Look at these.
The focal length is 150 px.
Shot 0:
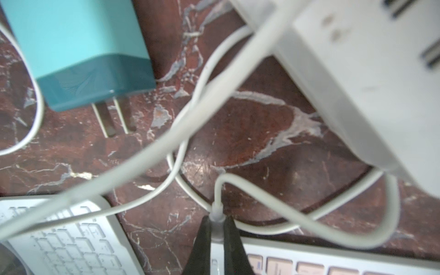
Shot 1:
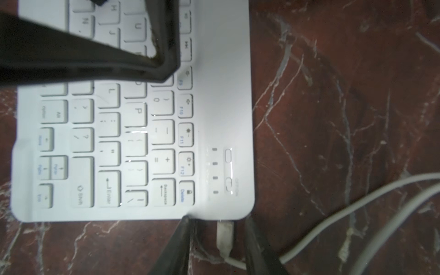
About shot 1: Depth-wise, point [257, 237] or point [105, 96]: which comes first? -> Point [257, 237]
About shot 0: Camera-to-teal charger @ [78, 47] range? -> 53 mm
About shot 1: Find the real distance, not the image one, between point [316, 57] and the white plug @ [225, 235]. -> 119 mm
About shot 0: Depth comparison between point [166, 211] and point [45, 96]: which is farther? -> Point [166, 211]
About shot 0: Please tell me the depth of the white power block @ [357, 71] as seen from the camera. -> 37 mm
